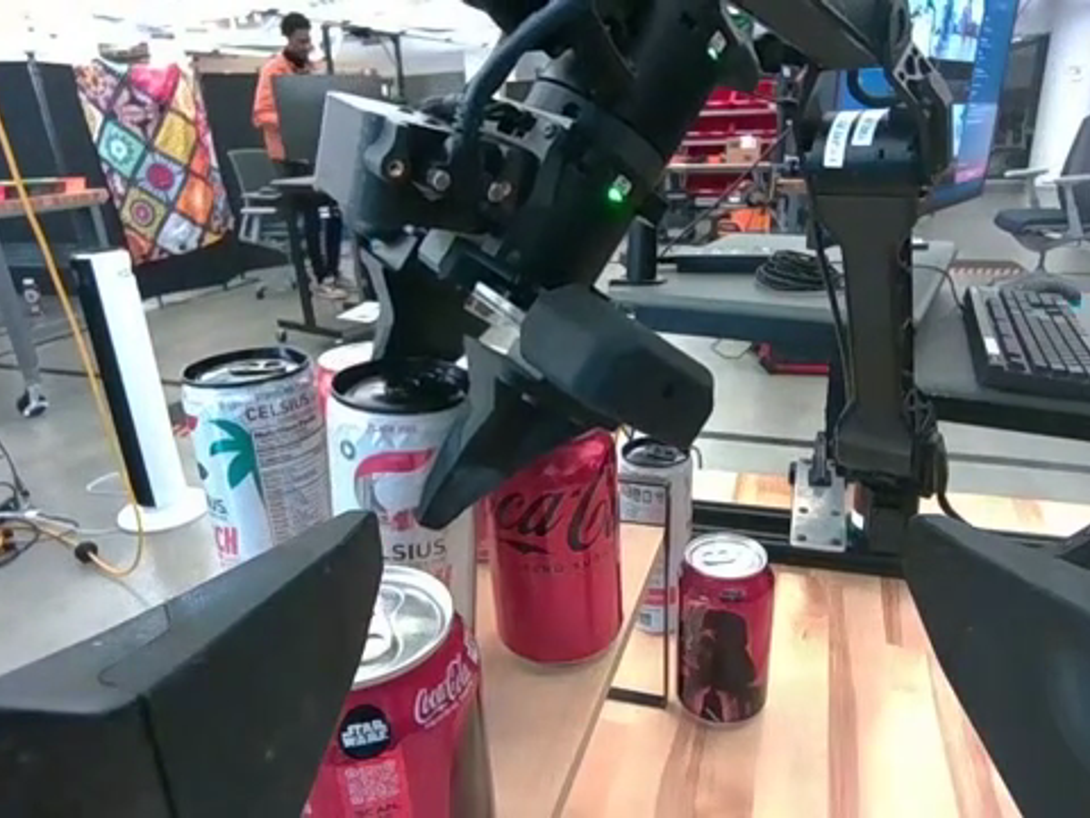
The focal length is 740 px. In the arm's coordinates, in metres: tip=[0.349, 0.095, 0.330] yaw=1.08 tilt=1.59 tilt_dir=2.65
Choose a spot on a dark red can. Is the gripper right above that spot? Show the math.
Dark red can: pixel (555, 507)
Spot straight below the gripper: below the picture
Offset right in the picture ≈ -0.025 m
Offset up in the picture ≈ 0.200 m
Picture right, in the arm's axes = (cos(yaw), sin(yaw)) = (cos(1.08), sin(1.08)) = (0.471, 0.882)
Picture up, in the arm's axes = (-sin(yaw), cos(yaw)) = (-0.882, 0.471)
Move = offset right × picture right + offset up × picture up = -0.025 × (0.471, 0.882) + 0.200 × (-0.882, 0.471) = (-0.188, 0.072) m
Goal = tip + move = (0.349, 0.095) + (-0.188, 0.072) = (0.161, 0.167) m
Distance to move = √((-0.188)² + 0.072²) = 0.201 m
Lined up (within 0.02 m)? 0.201 ≥ 0.02, so no
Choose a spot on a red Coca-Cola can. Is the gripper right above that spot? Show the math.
Red Coca-Cola can: pixel (387, 769)
Spot straight below the gripper: below the picture
Offset right in the picture ≈ -0.064 m
Offset up in the picture ≈ 0.052 m
Picture right, in the arm's axes = (cos(yaw), sin(yaw)) = (cos(1.08), sin(1.08)) = (0.471, 0.882)
Picture up, in the arm's axes = (-sin(yaw), cos(yaw)) = (-0.882, 0.471)
Move = offset right × picture right + offset up × picture up = -0.064 × (0.471, 0.882) + 0.052 × (-0.882, 0.471) = (-0.076, -0.032) m
Goal = tip + move = (0.349, 0.095) + (-0.076, -0.032) = (0.273, 0.063) m
Distance to move = √((-0.076)² + (-0.032)²) = 0.082 m
Lined up (within 0.02 m)? 0.082 ≥ 0.02, so no
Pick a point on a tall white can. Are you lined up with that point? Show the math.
Tall white can: pixel (398, 398)
Spot straight below the gripper: below the picture
Offset right in the picture ≈ -0.077 m
Offset up in the picture ≈ 0.156 m
Picture right, in the arm's axes = (cos(yaw), sin(yaw)) = (cos(1.08), sin(1.08)) = (0.471, 0.882)
Picture up, in the arm's axes = (-sin(yaw), cos(yaw)) = (-0.882, 0.471)
Move = offset right × picture right + offset up × picture up = -0.077 × (0.471, 0.882) + 0.156 × (-0.882, 0.471) = (-0.174, 0.006) m
Goal = tip + move = (0.349, 0.095) + (-0.174, 0.006) = (0.175, 0.101) m
Distance to move = √((-0.174)² + 0.006²) = 0.174 m
Lined up (within 0.02 m)? 0.174 ≥ 0.02, so no
